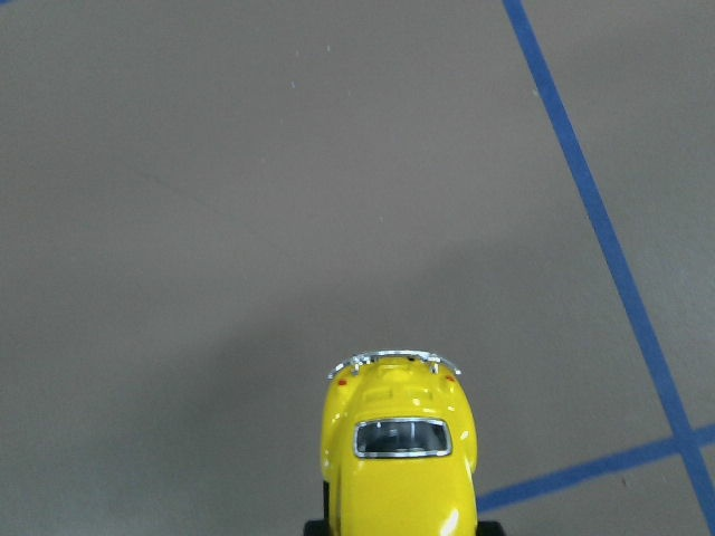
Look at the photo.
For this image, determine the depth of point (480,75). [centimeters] about 30.0 centimeters
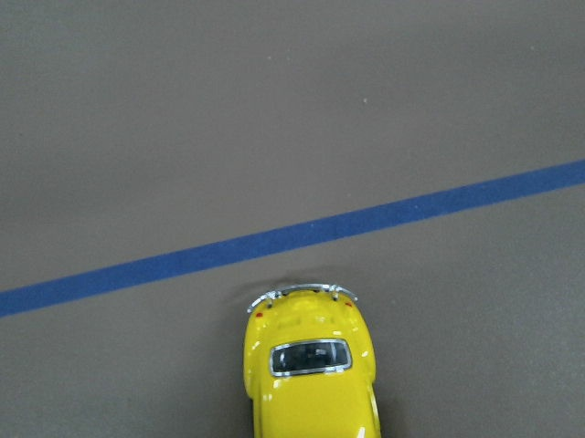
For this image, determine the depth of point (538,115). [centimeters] about 18.3 centimeters
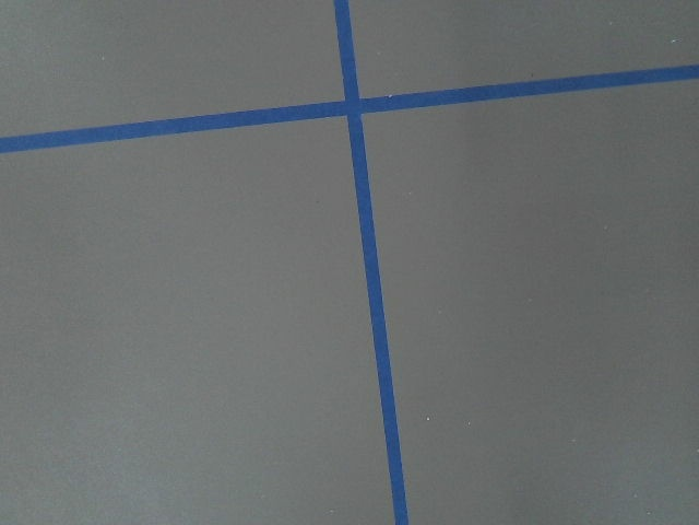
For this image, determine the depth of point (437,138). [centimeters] about 36.4 centimeters
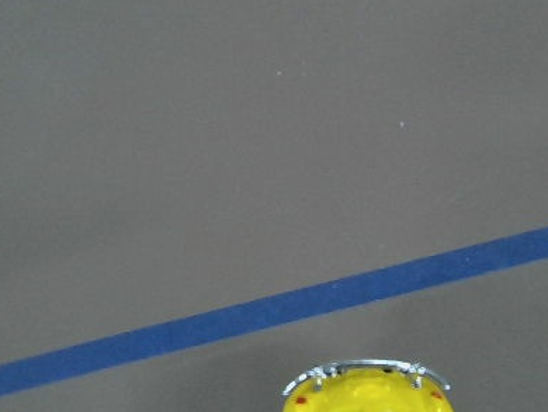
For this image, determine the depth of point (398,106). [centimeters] about 22.3 centimeters
